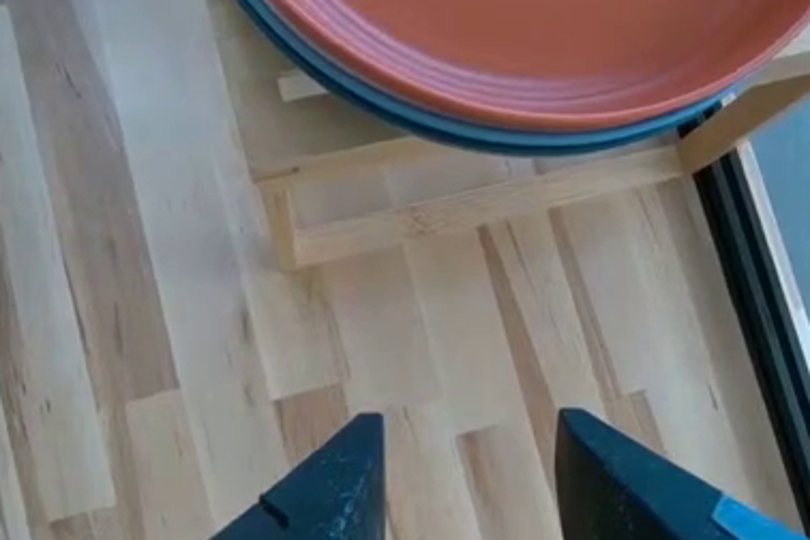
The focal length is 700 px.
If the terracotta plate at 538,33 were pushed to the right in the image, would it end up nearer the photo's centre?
no

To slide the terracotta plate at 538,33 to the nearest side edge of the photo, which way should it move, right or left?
right

